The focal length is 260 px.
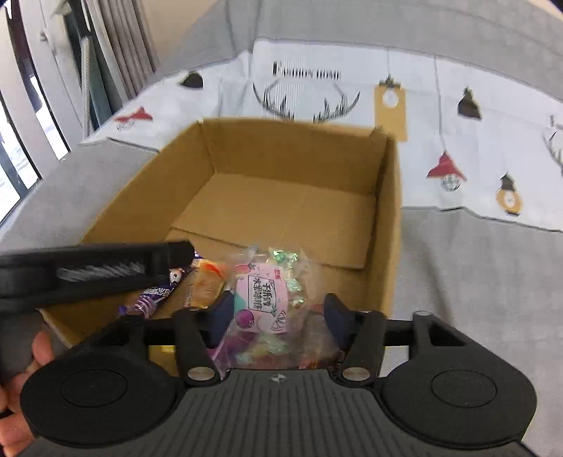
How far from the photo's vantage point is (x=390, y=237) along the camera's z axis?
0.195m

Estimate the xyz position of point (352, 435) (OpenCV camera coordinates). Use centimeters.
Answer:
(1.3, 3.8, 3.8)

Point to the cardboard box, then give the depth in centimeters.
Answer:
(299, 148), 33.9 centimeters

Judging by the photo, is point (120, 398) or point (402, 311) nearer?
point (120, 398)

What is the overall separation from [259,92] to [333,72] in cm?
14.1

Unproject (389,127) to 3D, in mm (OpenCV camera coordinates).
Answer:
(188, -192, 403)

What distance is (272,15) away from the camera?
39.7 centimetres

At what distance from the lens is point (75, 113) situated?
680 millimetres

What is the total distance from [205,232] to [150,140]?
0.519 ft

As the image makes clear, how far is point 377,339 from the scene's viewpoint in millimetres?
74

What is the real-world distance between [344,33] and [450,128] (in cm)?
26.6

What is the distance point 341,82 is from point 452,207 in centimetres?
28.9

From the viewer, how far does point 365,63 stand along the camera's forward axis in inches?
15.37

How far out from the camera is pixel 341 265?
28.5 centimetres

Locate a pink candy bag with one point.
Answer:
(262, 299)

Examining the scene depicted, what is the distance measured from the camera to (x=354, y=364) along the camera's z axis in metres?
0.062

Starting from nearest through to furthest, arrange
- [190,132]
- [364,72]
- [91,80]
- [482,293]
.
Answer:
1. [482,293]
2. [190,132]
3. [364,72]
4. [91,80]

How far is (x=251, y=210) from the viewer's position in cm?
35.2

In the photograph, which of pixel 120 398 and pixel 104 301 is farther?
pixel 104 301
